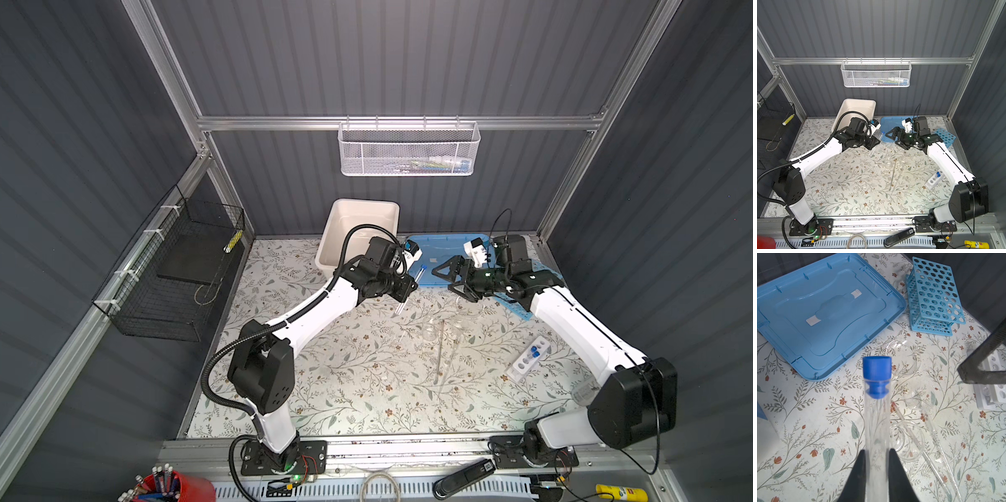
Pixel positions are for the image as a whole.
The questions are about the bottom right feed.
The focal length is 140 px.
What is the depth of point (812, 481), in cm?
23.2
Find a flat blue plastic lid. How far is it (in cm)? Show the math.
Location: (815, 307)
Opposite edges: (793, 271), (861, 349)
Apparent span = √((861 - 793)² + (349 - 271)²) = 103 px
True span ≈ 24.5 cm
Distance from the camera = focal length × true span / apparent span = 140 × 24.5 / 103 = 33.3 cm
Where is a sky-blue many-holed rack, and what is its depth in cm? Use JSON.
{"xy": [934, 294], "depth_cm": 37.0}
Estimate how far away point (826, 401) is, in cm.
27.8
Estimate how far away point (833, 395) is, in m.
0.28
